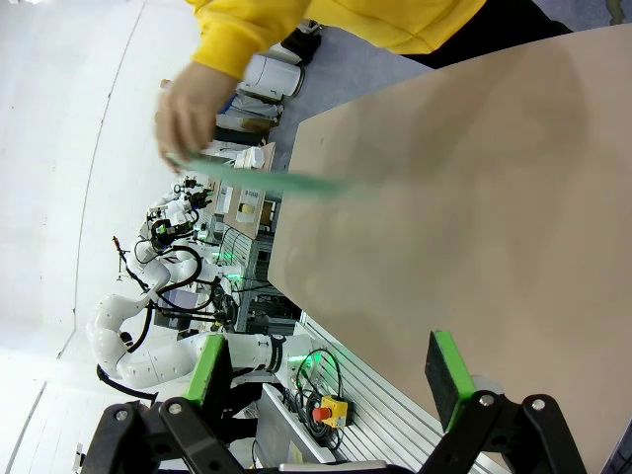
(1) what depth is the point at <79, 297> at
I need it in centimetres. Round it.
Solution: 476 centimetres
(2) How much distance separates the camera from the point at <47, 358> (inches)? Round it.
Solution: 139 inches
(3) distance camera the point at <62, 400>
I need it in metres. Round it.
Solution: 2.81 metres
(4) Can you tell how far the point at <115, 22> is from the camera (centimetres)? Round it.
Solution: 425 centimetres
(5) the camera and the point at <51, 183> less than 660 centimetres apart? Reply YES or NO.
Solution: YES
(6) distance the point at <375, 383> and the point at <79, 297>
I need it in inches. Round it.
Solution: 219 inches
